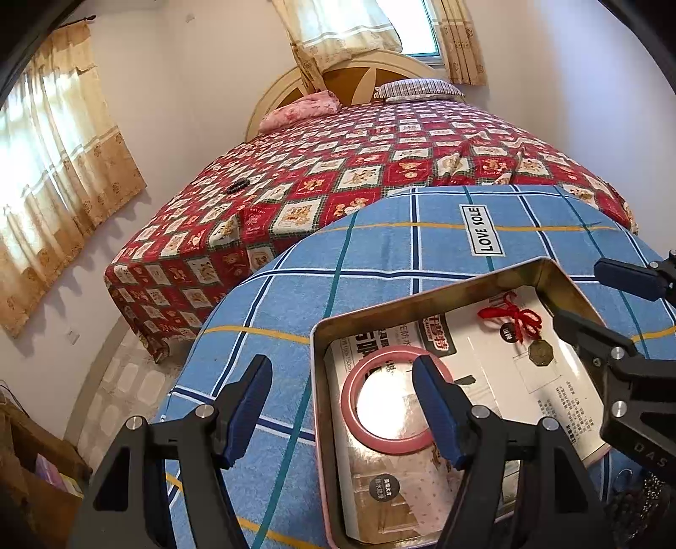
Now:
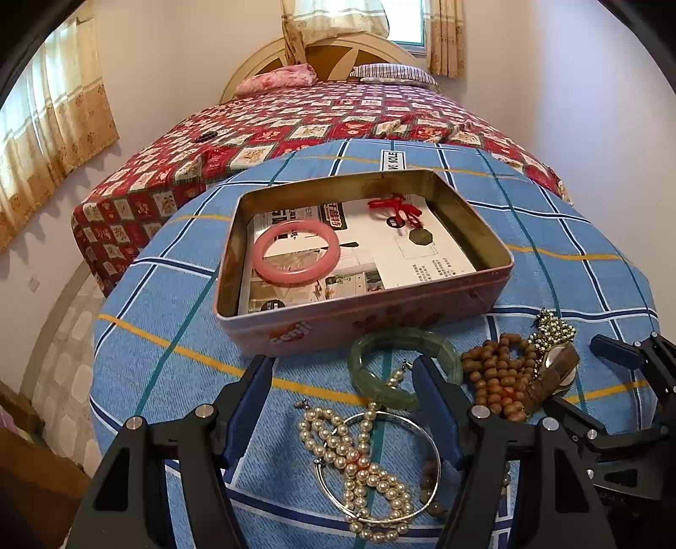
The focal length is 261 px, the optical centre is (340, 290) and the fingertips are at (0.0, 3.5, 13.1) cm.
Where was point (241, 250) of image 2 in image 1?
[323, 397]
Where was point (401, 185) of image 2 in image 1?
[513, 280]
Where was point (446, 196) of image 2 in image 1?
[559, 284]
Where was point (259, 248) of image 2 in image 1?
[349, 398]
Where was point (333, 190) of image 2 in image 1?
[434, 300]
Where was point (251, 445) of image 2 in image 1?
out of view
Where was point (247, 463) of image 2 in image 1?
out of view
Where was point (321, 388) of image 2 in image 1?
out of view
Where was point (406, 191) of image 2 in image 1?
[516, 284]
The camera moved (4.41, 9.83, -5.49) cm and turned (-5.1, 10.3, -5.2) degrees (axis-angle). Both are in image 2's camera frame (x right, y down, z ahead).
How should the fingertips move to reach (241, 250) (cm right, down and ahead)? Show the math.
Same point in image 1: (323, 397)
Lens distortion: too large to triangulate
Depth ≈ 21.9 cm
Right of the camera ≈ -8.9 cm
Down from the camera ≈ -3.6 cm
From the fingertips = (right, down, depth) − fingertips = (-8.9, -3.6, 21.9) − (0.0, 3.5, 13.1) = (-8.9, -7.1, 8.8) cm
Between the fingers? no
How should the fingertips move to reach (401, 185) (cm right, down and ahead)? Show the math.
Same point in image 1: (513, 280)
Lens distortion: too large to triangulate
Depth ≈ 25.5 cm
Right of the camera ≈ 6.4 cm
Down from the camera ≈ -11.2 cm
From the fingertips = (right, down, depth) − fingertips = (6.4, -11.2, 25.5) − (0.0, 3.5, 13.1) = (6.4, -14.7, 12.4) cm
Between the fingers? no
